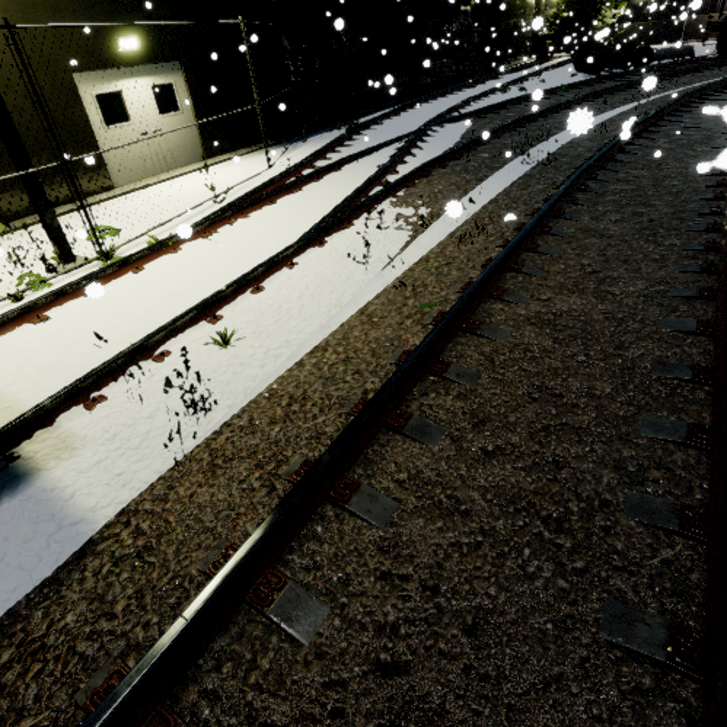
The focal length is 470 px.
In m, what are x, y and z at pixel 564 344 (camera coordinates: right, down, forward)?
(1.73, -0.17, 4.08)

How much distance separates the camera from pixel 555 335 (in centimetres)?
419

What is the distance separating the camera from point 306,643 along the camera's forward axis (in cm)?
228

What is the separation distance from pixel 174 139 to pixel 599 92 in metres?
13.4

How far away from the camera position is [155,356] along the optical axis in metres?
4.36

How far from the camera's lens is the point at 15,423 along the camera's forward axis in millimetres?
3480

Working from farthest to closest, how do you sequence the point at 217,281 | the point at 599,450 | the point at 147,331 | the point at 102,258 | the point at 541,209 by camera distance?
the point at 102,258
the point at 541,209
the point at 217,281
the point at 147,331
the point at 599,450

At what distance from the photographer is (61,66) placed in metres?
9.51

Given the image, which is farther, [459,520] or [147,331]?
[147,331]

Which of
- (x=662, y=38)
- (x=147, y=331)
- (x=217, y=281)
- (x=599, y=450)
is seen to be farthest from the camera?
(x=662, y=38)

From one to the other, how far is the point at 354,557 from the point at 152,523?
4.44ft

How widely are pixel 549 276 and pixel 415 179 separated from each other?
178 inches

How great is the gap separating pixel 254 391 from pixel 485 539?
7.67 feet

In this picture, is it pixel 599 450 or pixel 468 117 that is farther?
pixel 468 117

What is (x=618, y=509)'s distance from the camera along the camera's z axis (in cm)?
273

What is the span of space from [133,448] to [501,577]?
2.70m

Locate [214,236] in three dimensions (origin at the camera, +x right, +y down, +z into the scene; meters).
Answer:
(-2.33, -2.00, 7.16)

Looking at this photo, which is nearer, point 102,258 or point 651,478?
point 651,478

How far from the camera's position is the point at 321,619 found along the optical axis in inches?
92.9

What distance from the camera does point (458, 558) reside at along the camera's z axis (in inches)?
101

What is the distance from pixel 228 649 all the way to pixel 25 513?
1793mm

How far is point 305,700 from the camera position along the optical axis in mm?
2095

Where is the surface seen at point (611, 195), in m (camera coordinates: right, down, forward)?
(3.78, -2.58, 7.11)
